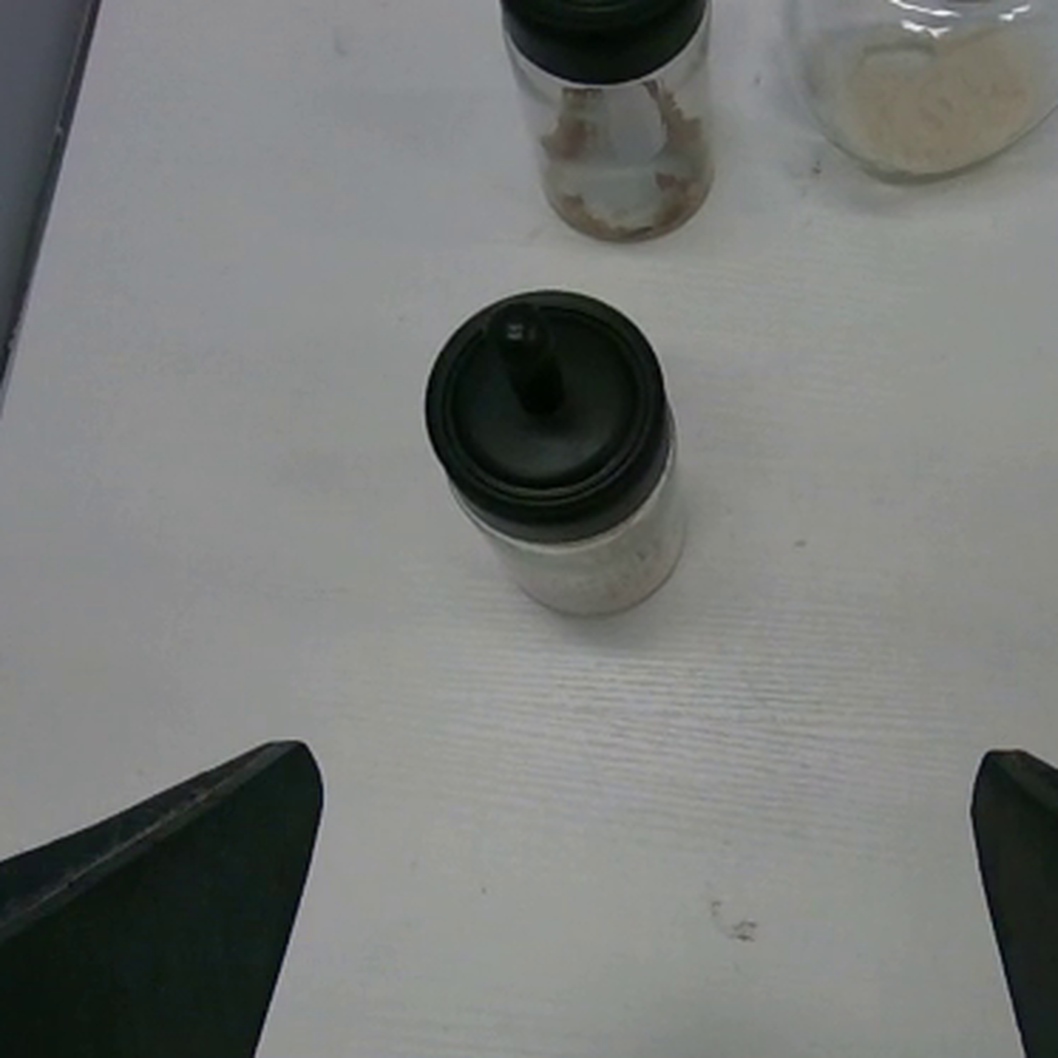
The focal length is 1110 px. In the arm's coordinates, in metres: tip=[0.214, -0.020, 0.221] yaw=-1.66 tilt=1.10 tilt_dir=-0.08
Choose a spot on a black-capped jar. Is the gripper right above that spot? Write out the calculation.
Black-capped jar: at (551, 455)
Going straight down, the gripper lands at: (686, 840)
Error right in the image ≈ -0.030 m
Error up in the image ≈ 0.089 m
Image right, in the arm's axes = (cos(yaw), sin(yaw)) = (cos(-1.66), sin(-1.66)) = (-0.089, -0.996)
Image up, in the arm's axes = (-sin(yaw), cos(yaw)) = (0.996, -0.089)
Move = error right * image right + error up * image up = -0.030 * (-0.089, -0.996) + 0.089 * (0.996, -0.089) = (0.091, 0.022) m
New position = tip + move = (0.214, -0.020) + (0.091, 0.022) = (0.305, 0.002) m
Length of the move = sqrt(0.091^2 + 0.022^2) = 0.094 m
Lined up (within 0.02 m)? 0.094 >= 0.02, so no
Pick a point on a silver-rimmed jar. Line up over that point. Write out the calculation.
Silver-rimmed jar: at (940, 60)
Going straight down, the gripper lands at: (686, 840)
Error right in the image ≈ 0.080 m
Error up in the image ≈ 0.235 m
Image right, in the arm's axes = (cos(yaw), sin(yaw)) = (cos(-1.66), sin(-1.66)) = (-0.089, -0.996)
Image up, in the arm's axes = (-sin(yaw), cos(yaw)) = (0.996, -0.089)
Move = error right * image right + error up * image up = 0.080 * (-0.089, -0.996) + 0.235 * (0.996, -0.089) = (0.227, -0.101) m
New position = tip + move = (0.214, -0.020) + (0.227, -0.101) = (0.441, -0.121) m
Length of the move = sqrt(0.227^2 + (-0.101)^2) = 0.248 m
Lined up to begin with (within 0.02 m)? 0.248 >= 0.02, so no
